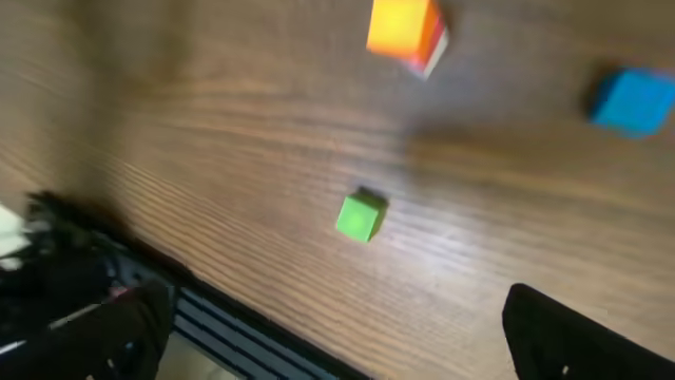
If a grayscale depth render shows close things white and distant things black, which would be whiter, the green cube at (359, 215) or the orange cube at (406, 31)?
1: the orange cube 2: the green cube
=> 1
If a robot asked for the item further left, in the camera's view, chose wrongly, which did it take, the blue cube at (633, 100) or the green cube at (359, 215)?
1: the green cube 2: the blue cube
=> 2
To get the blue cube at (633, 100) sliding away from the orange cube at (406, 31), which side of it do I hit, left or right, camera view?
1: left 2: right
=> 1
